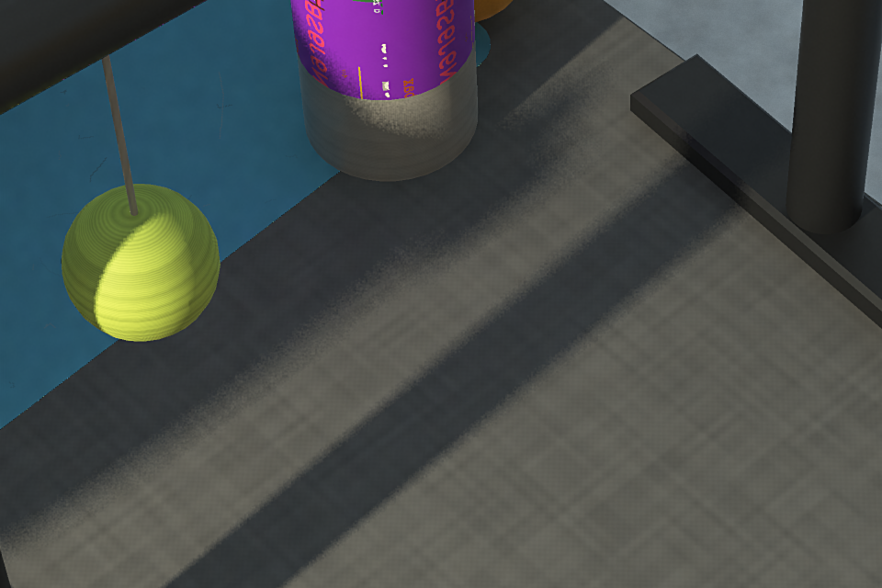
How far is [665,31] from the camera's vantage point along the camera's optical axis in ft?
7.457

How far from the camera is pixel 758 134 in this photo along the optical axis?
37.13 inches

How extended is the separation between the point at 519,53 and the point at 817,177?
0.139 m

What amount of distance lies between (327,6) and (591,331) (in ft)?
0.440

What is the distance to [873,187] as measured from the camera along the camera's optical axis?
2.159 m

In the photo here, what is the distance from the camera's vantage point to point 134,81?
98.6 centimetres

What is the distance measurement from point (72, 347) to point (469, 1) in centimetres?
17.1

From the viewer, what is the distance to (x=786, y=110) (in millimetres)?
2213

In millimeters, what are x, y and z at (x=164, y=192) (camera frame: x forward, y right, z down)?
(704, -69, -25)

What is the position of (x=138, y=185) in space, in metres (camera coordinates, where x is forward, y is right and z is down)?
(0.706, -0.076, -0.027)

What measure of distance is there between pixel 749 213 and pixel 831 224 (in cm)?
3.4

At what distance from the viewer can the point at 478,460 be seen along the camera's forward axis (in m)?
0.877

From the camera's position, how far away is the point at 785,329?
90.5cm

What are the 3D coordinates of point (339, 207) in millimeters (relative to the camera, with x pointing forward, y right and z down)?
(946, -34, -29)

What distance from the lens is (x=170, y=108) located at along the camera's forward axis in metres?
0.977

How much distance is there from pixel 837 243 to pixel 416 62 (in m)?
0.148

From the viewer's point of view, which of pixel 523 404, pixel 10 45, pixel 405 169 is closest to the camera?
pixel 10 45

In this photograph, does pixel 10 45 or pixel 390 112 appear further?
pixel 390 112

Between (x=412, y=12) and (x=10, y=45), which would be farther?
(x=412, y=12)

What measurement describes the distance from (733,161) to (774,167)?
0.044ft

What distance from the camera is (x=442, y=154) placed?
95.0cm

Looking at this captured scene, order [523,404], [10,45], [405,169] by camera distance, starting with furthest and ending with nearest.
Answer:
[405,169] > [523,404] > [10,45]
